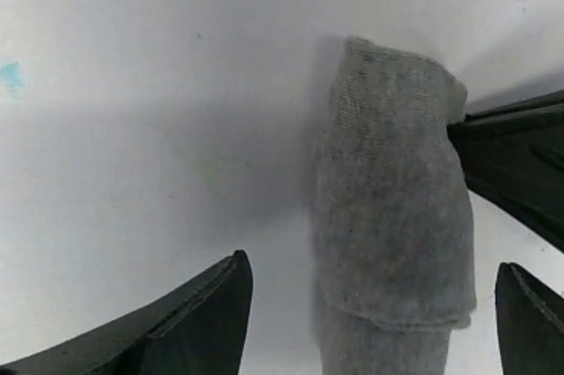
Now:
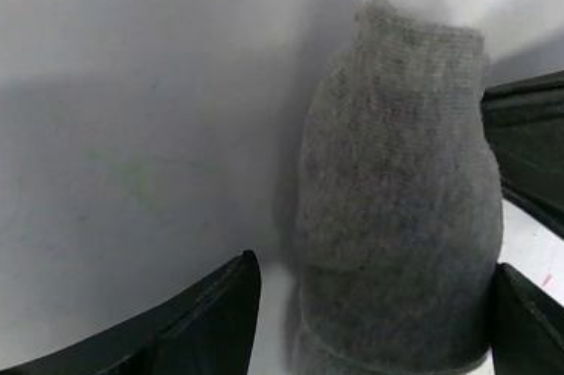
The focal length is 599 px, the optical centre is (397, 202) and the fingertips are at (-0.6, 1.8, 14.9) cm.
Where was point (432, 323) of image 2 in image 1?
[402, 277]
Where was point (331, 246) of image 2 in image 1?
[329, 215]
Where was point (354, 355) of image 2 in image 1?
[349, 306]
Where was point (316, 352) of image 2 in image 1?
[328, 310]
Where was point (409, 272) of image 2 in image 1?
[383, 233]
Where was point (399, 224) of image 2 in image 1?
[372, 194]
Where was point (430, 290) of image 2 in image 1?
[399, 249]
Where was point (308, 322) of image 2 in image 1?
[323, 283]
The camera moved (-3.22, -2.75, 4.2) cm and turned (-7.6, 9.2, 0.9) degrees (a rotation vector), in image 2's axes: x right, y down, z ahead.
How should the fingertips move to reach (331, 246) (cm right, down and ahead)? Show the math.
In image 1: (329, 215)
Lens distortion: small
Corrected for the turn = (329, 215) rotated by (7.6, -9.2, -0.9) degrees = (228, 136)
Parallax in y = 136 - 246 = -110 px
Pixels from centre = 136 - 202 = -66 px
Depth = (focal length · move down - pixels from centre · move ahead) / parallax = (599 · (-2.75) - (-66) · 4.2) / (-110) = (-1647.25 - (-277.2)) / (-110) = -1370.05 / (-110) = 12.5 cm
Right of the camera = (x - centre x) · depth / focal length = (331 - 397) · 12.5 / 599 = -1.4 cm
Down from the camera = (y - centre y) · depth / focal length = (246 - 202) · 12.5 / 599 = 0.9 cm
From the fingertips = (right, down, depth) - fingertips = (-1.4, 0.9, 12.5) - (-0.6, 1.8, 14.9) = (-0.8, -0.9, -2.4) cm
Between the fingers? no
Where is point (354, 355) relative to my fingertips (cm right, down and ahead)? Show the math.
In image 1: (349, 306)
Lens distortion: small
Corrected for the turn = (349, 306) rotated by (7.6, -9.2, -0.9) degrees = (252, 229)
Parallax in y = 229 - 355 = -126 px
Pixels from centre = 229 - 202 = 27 px
Depth = (focal length · move down - pixels from centre · move ahead) / parallax = (599 · (-2.75) - 27 · 4.2) / (-126) = (-1647.25 - 113.4) / (-126) = -1760.65 / (-126) = 14.0 cm
Right of the camera = (x - centre x) · depth / focal length = (354 - 397) · 14.0 / 599 = -1.0 cm
Down from the camera = (y - centre y) · depth / focal length = (355 - 202) · 14.0 / 599 = 3.6 cm
From the fingertips = (right, down, depth) - fingertips = (-1.0, 3.6, 14.0) - (-0.6, 1.8, 14.9) = (-0.4, 1.8, -0.9) cm
Between the fingers? yes
